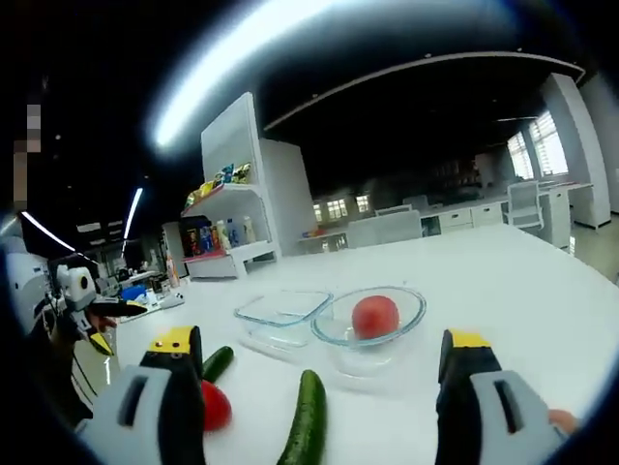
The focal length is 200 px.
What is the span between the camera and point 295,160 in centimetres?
385.3

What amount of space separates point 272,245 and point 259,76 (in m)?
2.34

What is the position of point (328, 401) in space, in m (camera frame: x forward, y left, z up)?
(0.179, -0.009, -0.199)

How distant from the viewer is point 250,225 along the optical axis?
51.27 inches

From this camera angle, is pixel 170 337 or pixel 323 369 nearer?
pixel 170 337

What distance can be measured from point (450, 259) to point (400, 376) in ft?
1.58

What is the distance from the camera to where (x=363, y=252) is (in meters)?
1.01

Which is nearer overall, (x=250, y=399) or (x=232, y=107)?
(x=250, y=399)

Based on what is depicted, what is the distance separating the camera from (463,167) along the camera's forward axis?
3.01 meters

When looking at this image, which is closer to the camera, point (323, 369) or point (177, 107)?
point (323, 369)

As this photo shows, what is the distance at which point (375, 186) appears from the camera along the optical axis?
377.7 cm

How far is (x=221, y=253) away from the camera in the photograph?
1043 mm

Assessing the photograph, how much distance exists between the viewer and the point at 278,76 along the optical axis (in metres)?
2.13

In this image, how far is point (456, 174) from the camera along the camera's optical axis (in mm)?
3096

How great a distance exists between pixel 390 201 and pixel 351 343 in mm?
3797

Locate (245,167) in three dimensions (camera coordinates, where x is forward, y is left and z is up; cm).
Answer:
(129.2, 52.0, 45.3)

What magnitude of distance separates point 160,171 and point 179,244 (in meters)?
3.03

